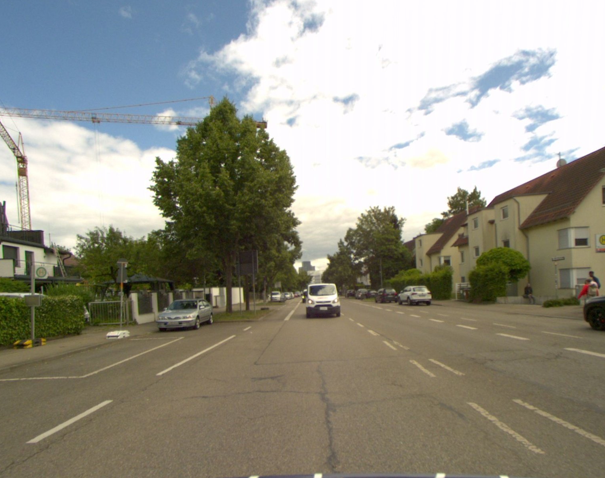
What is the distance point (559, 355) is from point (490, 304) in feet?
60.9

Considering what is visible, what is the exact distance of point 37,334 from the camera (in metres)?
11.9

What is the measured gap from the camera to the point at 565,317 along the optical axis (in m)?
15.1

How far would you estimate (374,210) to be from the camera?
6266 centimetres

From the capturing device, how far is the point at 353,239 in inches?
2535

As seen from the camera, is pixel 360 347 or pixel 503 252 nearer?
pixel 360 347

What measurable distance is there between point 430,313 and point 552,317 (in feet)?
22.9

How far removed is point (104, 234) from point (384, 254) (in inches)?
1780

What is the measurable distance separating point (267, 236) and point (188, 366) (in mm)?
12827

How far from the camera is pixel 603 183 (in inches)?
963

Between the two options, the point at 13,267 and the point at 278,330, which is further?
the point at 13,267

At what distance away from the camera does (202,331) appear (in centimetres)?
1606

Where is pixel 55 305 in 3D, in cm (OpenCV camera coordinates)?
(-858, 238, 1286)

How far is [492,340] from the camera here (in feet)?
33.8

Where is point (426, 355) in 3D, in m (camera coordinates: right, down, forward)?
(3.07, 2.87, 8.48)

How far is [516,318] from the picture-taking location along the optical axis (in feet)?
54.5

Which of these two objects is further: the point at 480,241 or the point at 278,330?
the point at 480,241

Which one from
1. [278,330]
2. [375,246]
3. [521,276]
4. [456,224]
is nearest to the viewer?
[278,330]

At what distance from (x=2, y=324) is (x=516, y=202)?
32200 mm

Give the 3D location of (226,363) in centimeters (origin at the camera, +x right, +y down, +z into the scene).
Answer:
(-183, 304, 855)

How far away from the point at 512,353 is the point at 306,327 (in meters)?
9.49

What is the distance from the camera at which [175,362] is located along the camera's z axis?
8.95 m

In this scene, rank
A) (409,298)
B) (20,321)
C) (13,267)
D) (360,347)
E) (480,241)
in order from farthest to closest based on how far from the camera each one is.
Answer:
(480,241)
(409,298)
(13,267)
(20,321)
(360,347)
